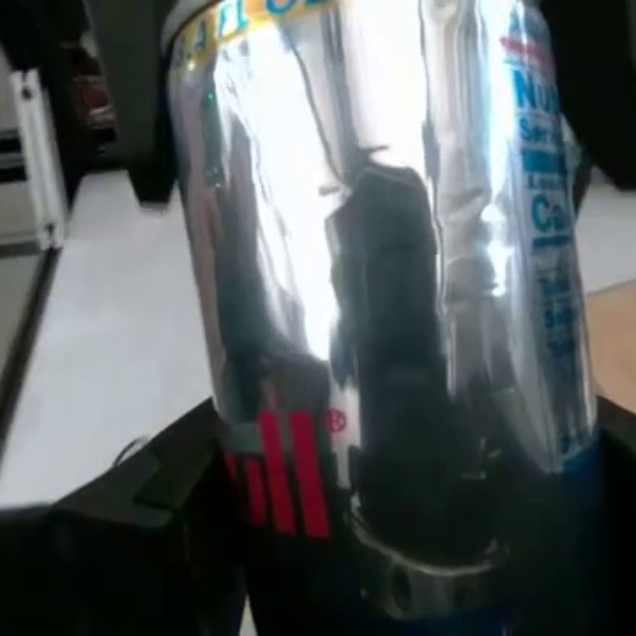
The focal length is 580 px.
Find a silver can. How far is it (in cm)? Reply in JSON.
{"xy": [366, 113], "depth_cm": 6.7}
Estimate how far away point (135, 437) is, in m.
0.38
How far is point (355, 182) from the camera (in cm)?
6.8
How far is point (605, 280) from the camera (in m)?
0.47
